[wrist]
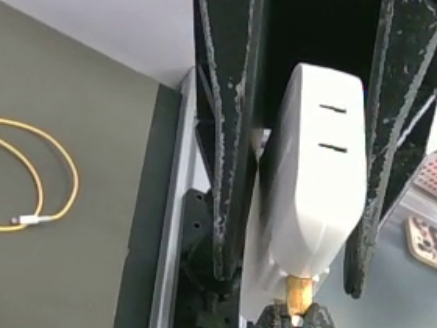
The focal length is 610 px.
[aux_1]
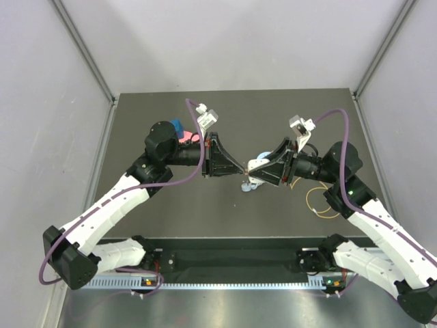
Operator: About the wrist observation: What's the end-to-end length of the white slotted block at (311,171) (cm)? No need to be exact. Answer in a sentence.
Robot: Judging from the image, the white slotted block at (311,171) is about 5cm long.
